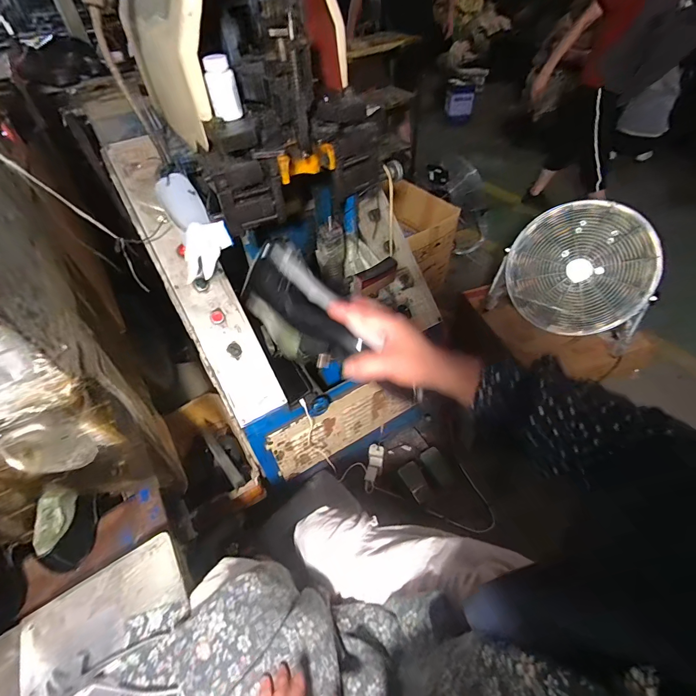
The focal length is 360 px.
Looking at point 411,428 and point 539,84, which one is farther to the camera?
point 539,84

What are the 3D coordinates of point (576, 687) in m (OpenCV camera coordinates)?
(0.147, 0.218, 0.234)

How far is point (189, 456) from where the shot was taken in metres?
1.314

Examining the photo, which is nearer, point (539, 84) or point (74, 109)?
point (74, 109)

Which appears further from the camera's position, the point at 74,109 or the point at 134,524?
the point at 74,109

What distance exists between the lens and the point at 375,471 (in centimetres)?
129.1

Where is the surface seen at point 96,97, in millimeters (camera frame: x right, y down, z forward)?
(-823, -820, 1191)

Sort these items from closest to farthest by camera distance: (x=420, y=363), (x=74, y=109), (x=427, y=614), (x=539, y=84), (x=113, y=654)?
1. (x=420, y=363)
2. (x=427, y=614)
3. (x=113, y=654)
4. (x=74, y=109)
5. (x=539, y=84)

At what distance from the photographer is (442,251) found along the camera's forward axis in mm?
1440

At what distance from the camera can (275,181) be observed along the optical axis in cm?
70.4

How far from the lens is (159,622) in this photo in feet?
1.747

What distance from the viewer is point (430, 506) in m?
1.334

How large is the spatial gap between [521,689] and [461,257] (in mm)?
2385

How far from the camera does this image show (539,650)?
276 mm

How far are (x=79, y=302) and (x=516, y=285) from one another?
1501mm

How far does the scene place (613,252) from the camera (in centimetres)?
138.9

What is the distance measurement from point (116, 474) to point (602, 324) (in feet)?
5.446

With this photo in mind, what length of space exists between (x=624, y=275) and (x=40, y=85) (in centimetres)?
228.4

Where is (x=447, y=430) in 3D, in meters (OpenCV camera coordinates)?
(0.402, 0.334, 1.477)

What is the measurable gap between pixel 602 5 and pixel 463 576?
8.130ft

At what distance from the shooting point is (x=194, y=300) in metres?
0.878

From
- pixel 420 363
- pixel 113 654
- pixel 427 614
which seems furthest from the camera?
pixel 113 654

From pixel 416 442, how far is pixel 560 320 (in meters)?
0.777
